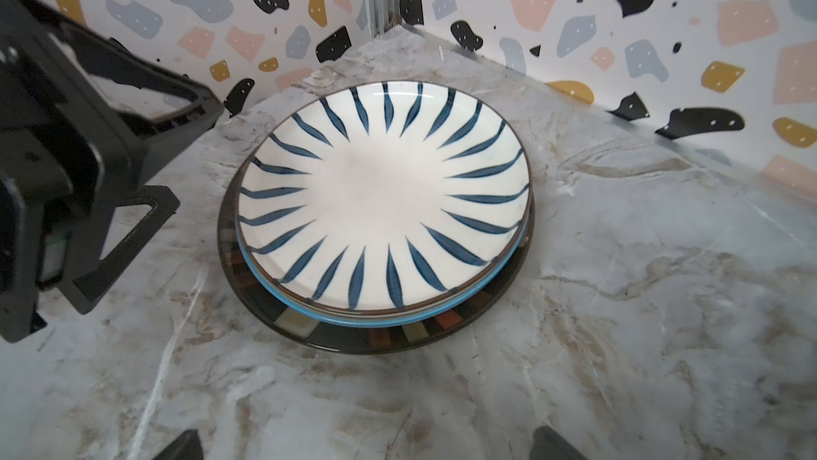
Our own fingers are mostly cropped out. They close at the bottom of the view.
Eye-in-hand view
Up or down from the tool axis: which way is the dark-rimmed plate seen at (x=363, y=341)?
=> down
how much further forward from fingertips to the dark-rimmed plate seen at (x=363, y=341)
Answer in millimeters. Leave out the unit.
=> 84
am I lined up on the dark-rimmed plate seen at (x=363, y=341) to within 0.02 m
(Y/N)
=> N.
